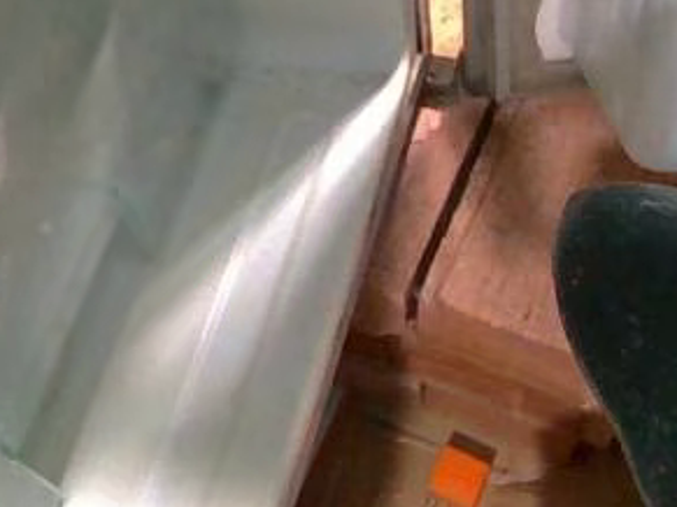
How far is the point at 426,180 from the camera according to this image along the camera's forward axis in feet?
1.66

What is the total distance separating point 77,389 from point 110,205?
77 millimetres

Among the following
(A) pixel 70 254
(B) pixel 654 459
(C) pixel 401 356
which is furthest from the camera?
(C) pixel 401 356

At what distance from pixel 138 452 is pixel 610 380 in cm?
31.6

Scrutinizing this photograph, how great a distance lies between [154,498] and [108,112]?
0.507 ft

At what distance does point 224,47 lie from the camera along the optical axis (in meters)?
0.46

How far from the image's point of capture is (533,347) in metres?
0.47

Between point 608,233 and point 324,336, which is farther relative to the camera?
point 324,336

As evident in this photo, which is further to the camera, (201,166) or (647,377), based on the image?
(201,166)

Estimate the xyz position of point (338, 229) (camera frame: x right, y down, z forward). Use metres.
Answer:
(-0.001, -0.012, 0.430)

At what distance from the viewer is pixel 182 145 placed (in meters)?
0.44

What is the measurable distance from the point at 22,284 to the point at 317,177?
0.16 meters

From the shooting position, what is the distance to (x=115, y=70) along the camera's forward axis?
36.1cm

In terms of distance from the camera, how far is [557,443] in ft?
1.90

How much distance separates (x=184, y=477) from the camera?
380mm

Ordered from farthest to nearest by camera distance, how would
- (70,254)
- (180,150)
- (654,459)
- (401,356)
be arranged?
1. (401,356)
2. (180,150)
3. (70,254)
4. (654,459)

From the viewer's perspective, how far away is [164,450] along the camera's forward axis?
0.39 metres

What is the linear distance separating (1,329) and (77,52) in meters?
0.10

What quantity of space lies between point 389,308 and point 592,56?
6.23 inches

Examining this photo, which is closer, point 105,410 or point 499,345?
point 105,410

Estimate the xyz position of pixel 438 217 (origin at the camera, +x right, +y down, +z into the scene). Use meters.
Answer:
(0.050, -0.020, 0.496)

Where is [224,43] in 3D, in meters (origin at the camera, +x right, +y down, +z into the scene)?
(-0.057, -0.106, 0.462)

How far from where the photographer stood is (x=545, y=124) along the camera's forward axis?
1.685 feet
